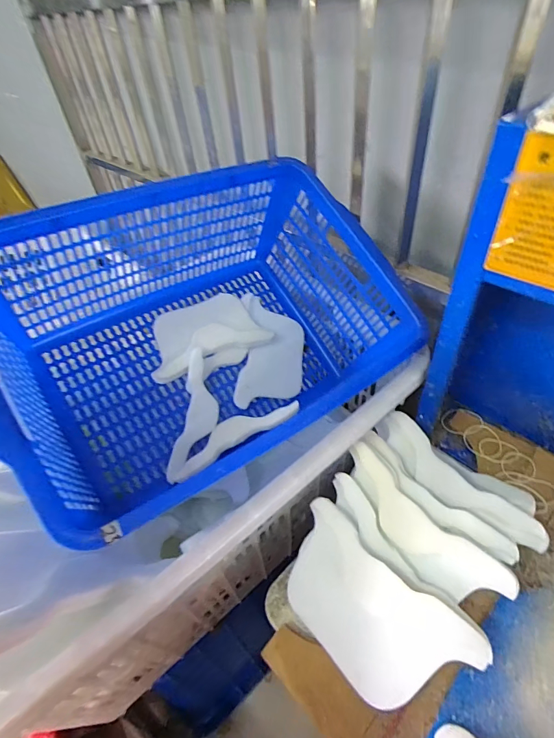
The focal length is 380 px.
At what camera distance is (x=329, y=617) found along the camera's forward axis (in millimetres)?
446

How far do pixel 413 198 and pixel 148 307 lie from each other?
1.646ft

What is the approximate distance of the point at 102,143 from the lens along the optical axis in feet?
4.033

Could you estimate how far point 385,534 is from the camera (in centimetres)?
48.5

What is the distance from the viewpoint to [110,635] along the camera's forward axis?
0.382 meters

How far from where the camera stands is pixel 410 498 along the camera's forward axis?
19.67 inches

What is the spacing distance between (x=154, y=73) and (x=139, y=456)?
33.19 inches

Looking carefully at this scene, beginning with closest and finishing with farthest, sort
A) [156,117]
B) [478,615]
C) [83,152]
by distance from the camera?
[478,615], [156,117], [83,152]

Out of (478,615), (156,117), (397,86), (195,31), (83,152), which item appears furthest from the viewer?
(83,152)

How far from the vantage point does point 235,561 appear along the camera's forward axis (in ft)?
1.849

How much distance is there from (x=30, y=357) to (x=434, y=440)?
2.233ft

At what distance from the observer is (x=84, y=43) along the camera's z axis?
3.245ft

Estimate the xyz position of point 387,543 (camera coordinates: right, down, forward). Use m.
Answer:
(0.138, 0.218, 0.475)

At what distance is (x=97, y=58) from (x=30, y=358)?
2.883 ft

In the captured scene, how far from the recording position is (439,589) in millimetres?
444

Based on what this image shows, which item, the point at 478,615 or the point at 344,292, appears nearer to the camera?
the point at 478,615

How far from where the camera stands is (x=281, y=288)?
82.7 cm

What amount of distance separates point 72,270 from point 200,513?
1.500ft

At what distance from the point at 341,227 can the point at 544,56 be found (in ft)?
1.045

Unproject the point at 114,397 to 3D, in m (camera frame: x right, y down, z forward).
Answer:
(-0.282, 0.049, 0.660)

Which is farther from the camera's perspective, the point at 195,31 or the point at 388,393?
the point at 195,31

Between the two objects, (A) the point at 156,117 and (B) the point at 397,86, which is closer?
(B) the point at 397,86

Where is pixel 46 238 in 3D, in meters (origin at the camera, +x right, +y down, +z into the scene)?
(-0.310, -0.176, 0.512)
